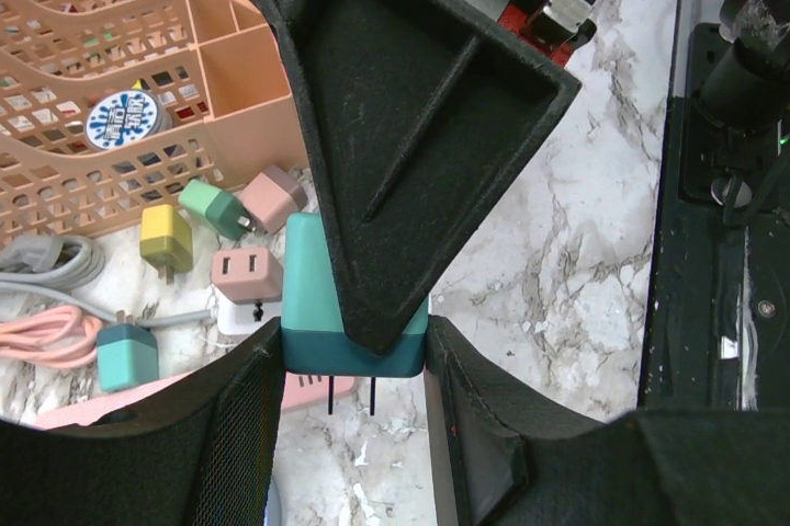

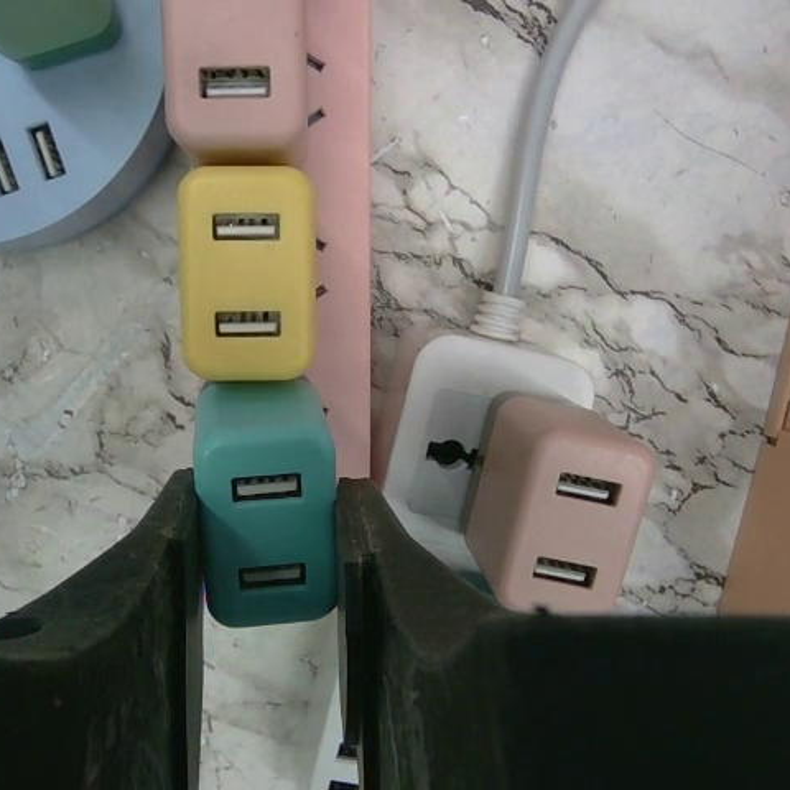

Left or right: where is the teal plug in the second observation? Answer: left
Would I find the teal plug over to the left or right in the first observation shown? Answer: left
